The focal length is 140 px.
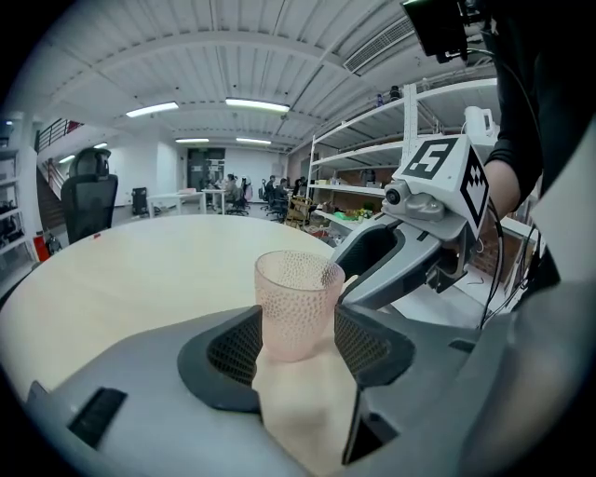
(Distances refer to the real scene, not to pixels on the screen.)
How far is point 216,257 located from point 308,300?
0.323 m

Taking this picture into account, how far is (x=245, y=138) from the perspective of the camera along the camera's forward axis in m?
4.263

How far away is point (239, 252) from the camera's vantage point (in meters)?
0.369

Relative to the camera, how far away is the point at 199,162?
503.3 centimetres

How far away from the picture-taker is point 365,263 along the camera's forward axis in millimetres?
174

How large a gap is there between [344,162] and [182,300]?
2.414 m

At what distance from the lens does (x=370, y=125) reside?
138.9 cm

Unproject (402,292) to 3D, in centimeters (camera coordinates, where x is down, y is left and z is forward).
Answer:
(4.9, -8.9, 10.1)

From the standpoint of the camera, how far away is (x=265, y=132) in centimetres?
437.9

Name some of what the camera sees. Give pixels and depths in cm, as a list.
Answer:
- cup [299, 299]: 8.9 cm

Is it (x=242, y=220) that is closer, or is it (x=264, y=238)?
(x=264, y=238)

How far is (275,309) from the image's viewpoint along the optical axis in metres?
0.095

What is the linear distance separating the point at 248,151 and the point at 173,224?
6091 millimetres

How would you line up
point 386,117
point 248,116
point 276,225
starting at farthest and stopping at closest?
point 248,116, point 386,117, point 276,225

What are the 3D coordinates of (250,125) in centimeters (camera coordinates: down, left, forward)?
(-357.9, 155.3, 372.4)

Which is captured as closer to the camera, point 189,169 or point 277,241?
point 277,241

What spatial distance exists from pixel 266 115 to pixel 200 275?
176.41 inches

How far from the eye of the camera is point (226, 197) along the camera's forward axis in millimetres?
3747
